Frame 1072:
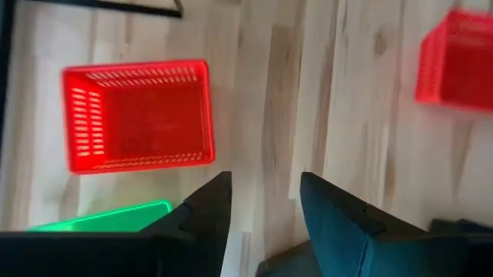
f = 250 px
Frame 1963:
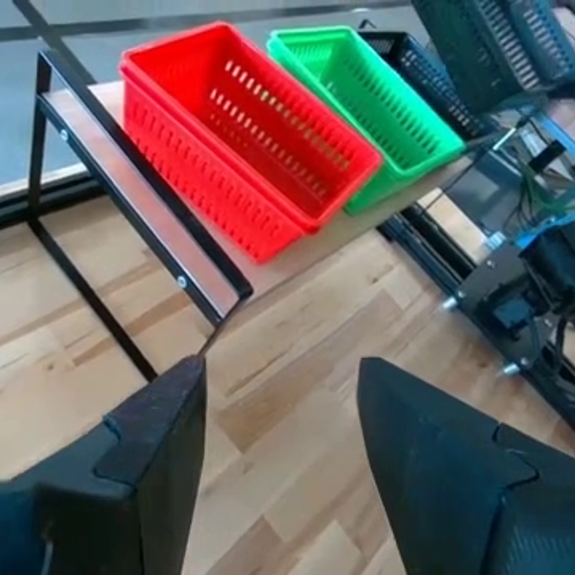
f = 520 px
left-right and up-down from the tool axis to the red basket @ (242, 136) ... Left: 0.013 m and up: 0.034 m.
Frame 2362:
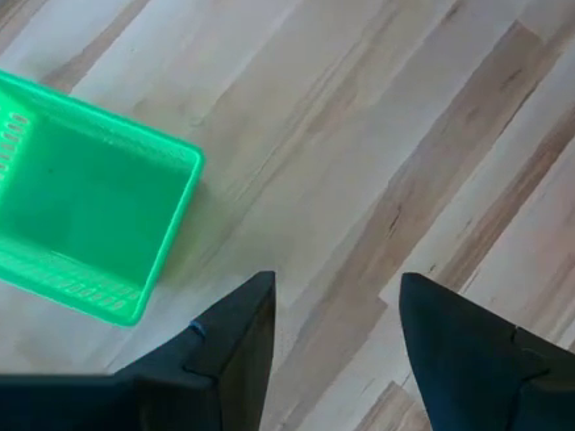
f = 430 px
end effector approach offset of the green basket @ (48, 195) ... 0.192 m.
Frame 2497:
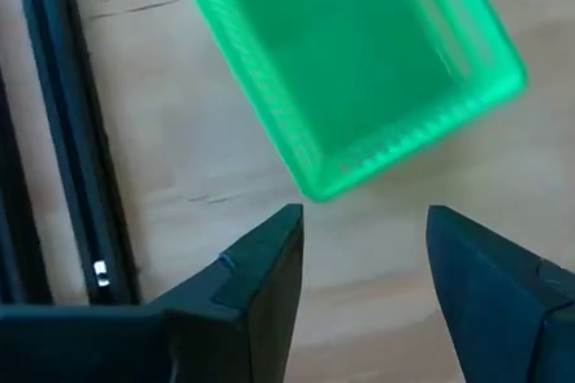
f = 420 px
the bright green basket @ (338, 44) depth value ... 0.241 m.
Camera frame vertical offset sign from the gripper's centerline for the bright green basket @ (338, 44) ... Up.
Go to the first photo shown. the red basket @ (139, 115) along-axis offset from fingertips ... 0.210 m.
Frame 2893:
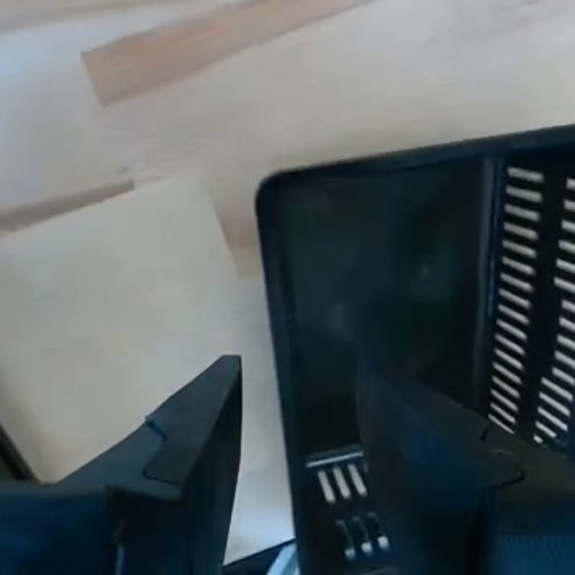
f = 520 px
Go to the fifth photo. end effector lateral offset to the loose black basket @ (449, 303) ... Right: 0.068 m.
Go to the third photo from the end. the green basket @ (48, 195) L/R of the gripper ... Left.
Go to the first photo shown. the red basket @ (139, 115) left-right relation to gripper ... Left.
